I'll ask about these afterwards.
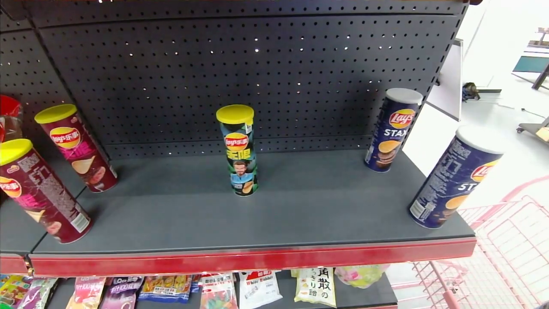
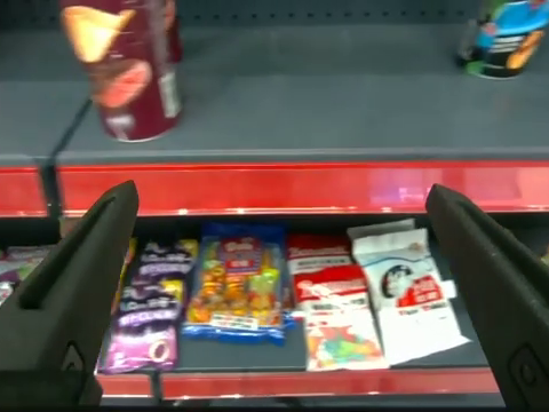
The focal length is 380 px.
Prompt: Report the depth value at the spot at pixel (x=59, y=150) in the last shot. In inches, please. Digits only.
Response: 11.3

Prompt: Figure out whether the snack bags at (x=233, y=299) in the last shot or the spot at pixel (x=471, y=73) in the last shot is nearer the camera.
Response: spot at pixel (x=471, y=73) in the last shot

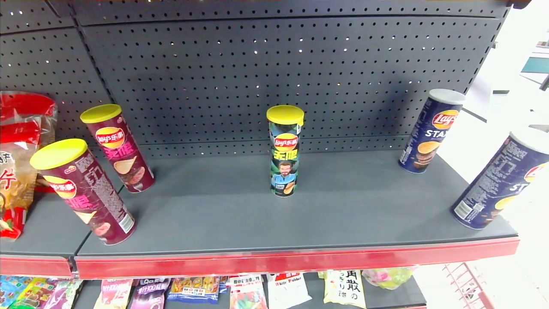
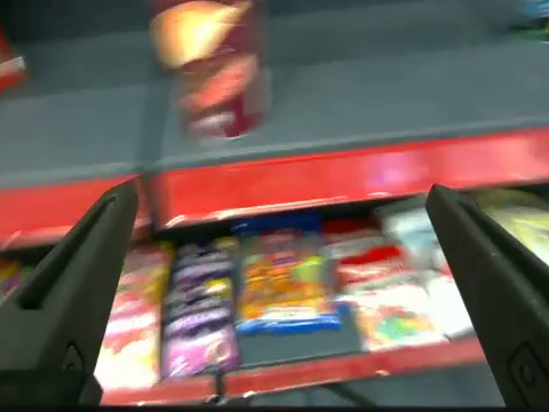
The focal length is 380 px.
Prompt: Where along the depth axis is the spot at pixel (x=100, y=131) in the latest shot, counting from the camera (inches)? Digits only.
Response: 12.3

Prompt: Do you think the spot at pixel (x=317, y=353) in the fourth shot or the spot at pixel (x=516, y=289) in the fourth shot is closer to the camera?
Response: spot at pixel (x=516, y=289) in the fourth shot

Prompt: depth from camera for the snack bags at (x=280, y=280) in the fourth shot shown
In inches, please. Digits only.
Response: 25.2

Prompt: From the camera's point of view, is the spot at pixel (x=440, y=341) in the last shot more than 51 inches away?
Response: nope

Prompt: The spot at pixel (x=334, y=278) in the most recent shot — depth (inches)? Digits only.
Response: 25.8

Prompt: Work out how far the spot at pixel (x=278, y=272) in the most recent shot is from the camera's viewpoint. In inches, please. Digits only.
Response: 25.5

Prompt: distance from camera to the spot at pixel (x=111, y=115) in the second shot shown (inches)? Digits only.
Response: 11.1

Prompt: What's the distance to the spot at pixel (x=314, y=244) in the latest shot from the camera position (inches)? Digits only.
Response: 27.4

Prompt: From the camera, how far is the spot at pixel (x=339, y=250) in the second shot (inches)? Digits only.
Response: 28.1

